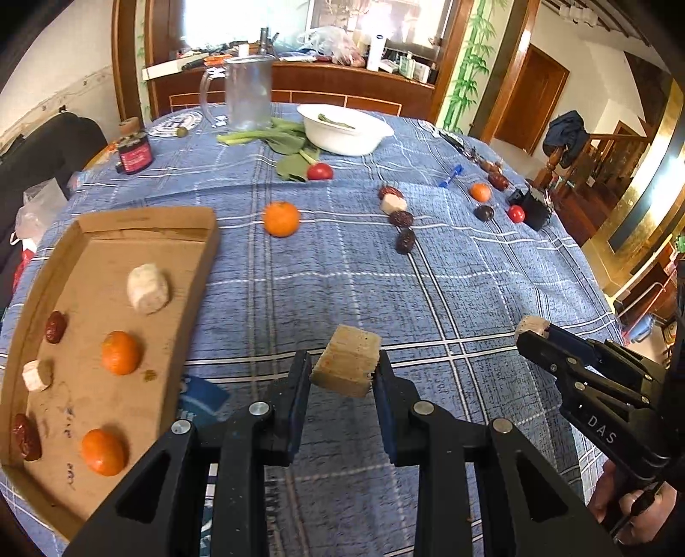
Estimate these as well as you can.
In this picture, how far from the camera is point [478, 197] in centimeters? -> 35.3 cm
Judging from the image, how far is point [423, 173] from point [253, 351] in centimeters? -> 35.0 cm
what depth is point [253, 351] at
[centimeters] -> 17.7 cm
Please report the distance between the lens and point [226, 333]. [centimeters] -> 18.1 cm
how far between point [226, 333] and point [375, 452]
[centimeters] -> 13.5 cm
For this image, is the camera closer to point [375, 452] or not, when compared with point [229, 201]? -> yes
